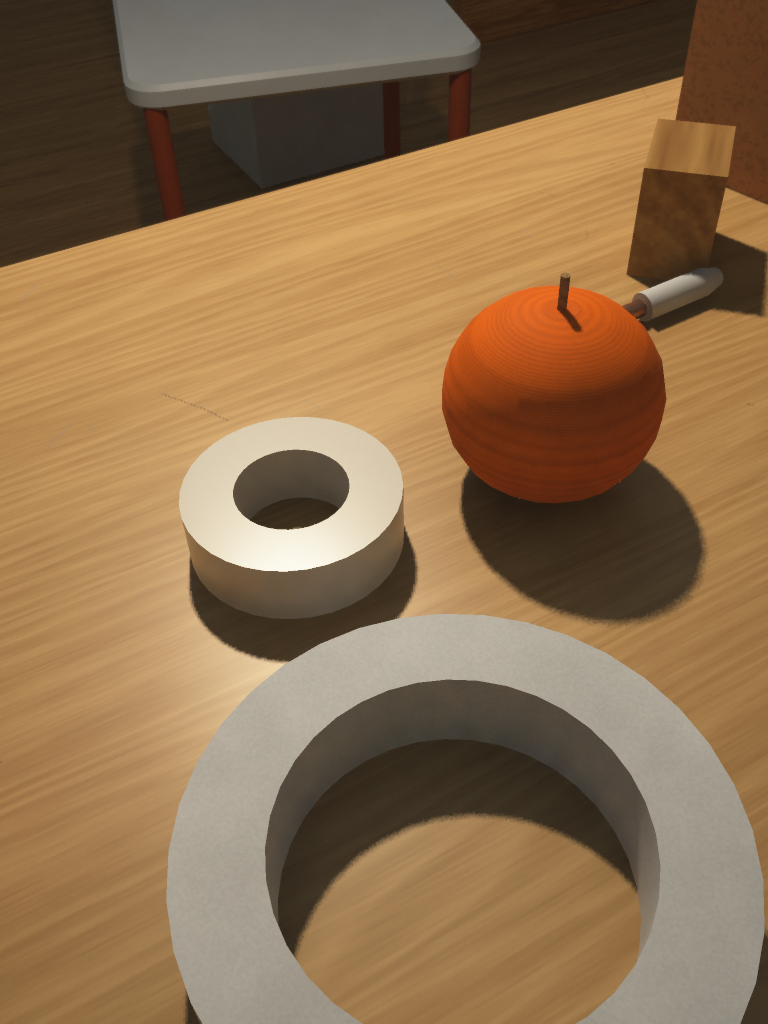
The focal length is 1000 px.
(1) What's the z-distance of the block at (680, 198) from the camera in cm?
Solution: around 35.4 cm
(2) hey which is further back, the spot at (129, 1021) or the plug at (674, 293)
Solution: the plug at (674, 293)
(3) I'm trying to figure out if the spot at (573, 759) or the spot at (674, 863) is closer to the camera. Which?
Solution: the spot at (674, 863)
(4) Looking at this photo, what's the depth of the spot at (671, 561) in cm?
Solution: around 27.6 cm
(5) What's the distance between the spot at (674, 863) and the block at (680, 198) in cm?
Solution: around 24.8 cm
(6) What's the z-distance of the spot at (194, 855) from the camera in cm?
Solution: around 19.3 cm
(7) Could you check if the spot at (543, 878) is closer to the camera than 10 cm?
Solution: no
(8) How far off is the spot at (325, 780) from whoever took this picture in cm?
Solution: around 22.5 cm
